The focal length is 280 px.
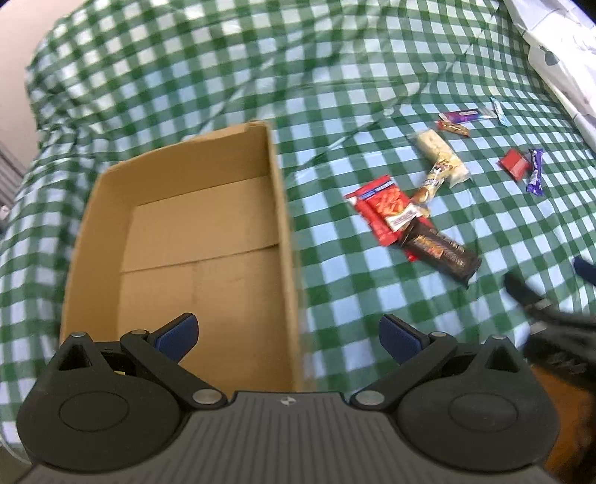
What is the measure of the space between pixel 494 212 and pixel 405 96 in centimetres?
28.4

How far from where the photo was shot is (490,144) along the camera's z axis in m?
0.41

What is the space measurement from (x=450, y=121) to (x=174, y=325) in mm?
578

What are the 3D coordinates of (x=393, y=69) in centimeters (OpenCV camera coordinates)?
(20.8, -36.2, 44.7)

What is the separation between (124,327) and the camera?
33.4 centimetres

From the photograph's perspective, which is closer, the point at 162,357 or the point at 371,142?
the point at 162,357

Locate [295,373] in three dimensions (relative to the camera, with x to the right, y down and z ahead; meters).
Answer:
(0.004, 0.092, 0.189)

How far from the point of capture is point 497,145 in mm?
407

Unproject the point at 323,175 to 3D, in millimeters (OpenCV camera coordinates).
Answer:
(53, -118, 436)

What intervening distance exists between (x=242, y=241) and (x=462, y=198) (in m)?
0.34

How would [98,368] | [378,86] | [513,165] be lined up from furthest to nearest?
[378,86], [513,165], [98,368]

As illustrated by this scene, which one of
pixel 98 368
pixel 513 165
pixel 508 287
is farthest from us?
pixel 513 165

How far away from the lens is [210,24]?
0.39 m

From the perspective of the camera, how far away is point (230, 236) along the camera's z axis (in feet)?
1.24

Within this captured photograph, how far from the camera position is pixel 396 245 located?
36.0 centimetres

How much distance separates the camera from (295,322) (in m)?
0.21

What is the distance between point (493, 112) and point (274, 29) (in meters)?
0.50

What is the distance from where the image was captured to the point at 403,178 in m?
0.41

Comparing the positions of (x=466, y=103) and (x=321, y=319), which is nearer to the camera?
(x=321, y=319)

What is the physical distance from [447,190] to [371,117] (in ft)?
0.65

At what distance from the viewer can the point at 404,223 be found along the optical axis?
14.41 inches

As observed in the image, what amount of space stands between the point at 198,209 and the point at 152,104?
11.37 inches

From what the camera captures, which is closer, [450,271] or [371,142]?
[450,271]
